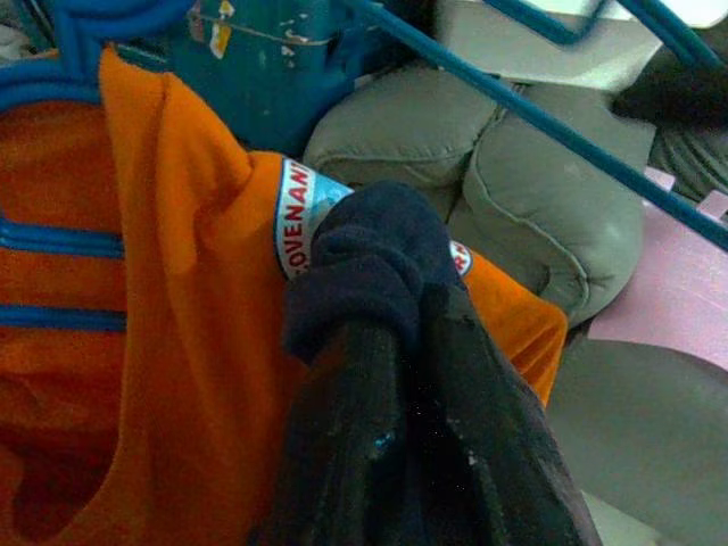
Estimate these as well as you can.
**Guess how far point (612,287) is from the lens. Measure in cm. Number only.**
53.3

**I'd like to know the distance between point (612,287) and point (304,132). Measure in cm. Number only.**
44.2

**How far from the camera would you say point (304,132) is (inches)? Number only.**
25.3

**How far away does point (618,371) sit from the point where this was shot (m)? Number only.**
0.547

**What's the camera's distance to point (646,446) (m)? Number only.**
0.585

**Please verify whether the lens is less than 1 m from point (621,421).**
Yes.

